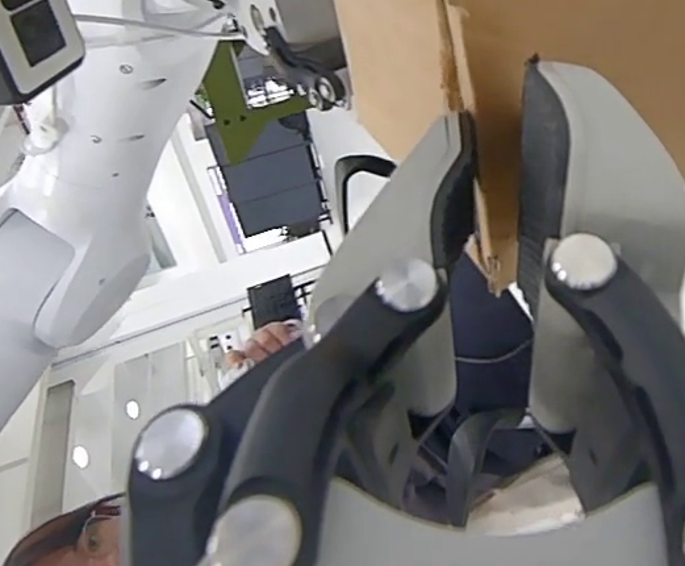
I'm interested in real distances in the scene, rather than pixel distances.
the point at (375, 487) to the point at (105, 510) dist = 1058 mm
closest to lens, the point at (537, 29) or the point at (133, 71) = The point at (537, 29)
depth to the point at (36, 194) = 439 mm
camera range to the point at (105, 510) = 1055 mm
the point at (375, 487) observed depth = 85 mm
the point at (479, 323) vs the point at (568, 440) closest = The point at (568, 440)
